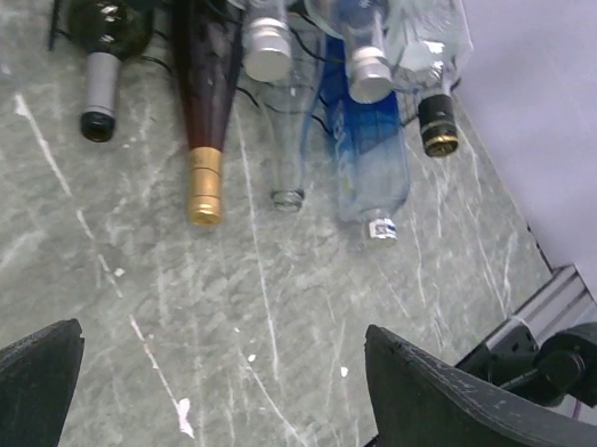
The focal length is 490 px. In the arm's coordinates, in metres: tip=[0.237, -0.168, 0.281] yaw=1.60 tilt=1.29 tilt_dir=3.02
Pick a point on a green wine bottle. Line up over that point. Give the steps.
Green wine bottle: pixel (110, 29)
Spot straight below the gripper: (68, 410)
Offset right in the picture ~ -0.019 m, ignoring height (the point only appears right of the landing spot because of the viewpoint)
Offset up in the picture ~ 0.298 m
Picture right, in the arm's axes = (cos(yaw), sin(yaw)) = (cos(1.60), sin(1.60)) = (-0.029, 1.000)
Picture up, in the arm's axes = (-sin(yaw), cos(yaw)) = (-1.000, -0.029)
Move = offset right * picture right + offset up * picture up = -0.019 * (-0.029, 1.000) + 0.298 * (-1.000, -0.029) = (-0.297, -0.028) m
Goal = tip + move = (0.237, -0.168) + (-0.297, -0.028) = (-0.060, -0.196) m
Distance to move = sqrt((-0.297)**2 + (-0.028)**2) = 0.298 m
Lined up already (within 0.02 m)? 0.298 >= 0.02, so no
